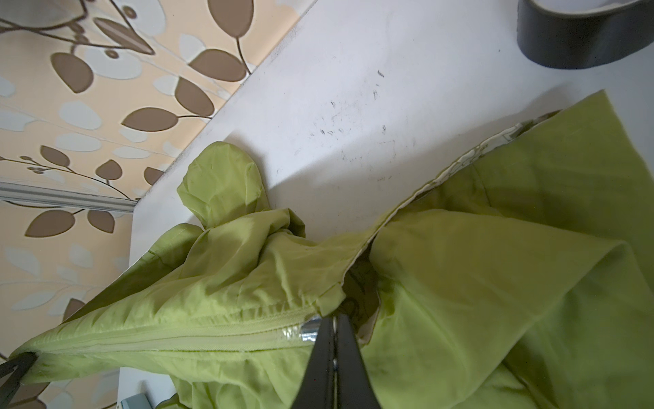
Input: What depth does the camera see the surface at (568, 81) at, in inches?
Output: It's 6.8 inches away.
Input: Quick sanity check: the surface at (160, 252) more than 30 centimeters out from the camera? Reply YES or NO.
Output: YES
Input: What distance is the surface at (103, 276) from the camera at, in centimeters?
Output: It's about 70.4 centimeters away.
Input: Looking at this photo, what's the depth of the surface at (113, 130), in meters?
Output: 0.536 meters, roughly.
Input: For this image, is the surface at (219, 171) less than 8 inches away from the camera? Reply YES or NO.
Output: NO
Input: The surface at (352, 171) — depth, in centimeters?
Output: It's roughly 27.5 centimeters from the lens.
